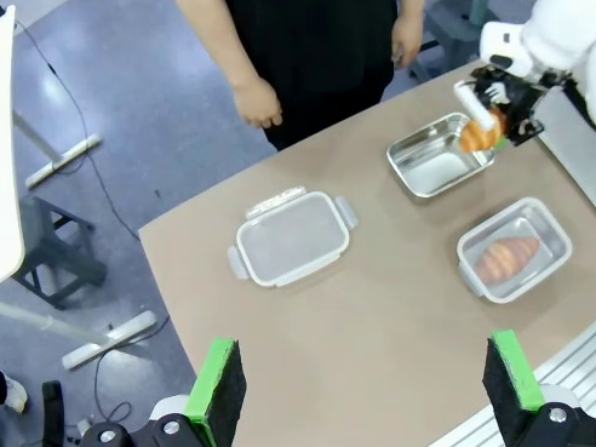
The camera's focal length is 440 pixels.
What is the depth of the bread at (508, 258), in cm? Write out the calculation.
Physical size ≈ 7.0 cm
Endpoints: (493, 243), (521, 271)
Size in pixels = √((521 − 493)² + (271 − 243)²) = 40 px
Depth = focal length × physical size / size in pixels = 440 × 7.0 / 40 = 77.0 cm
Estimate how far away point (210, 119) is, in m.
1.934
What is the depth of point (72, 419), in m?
1.435
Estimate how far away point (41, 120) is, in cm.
196.5
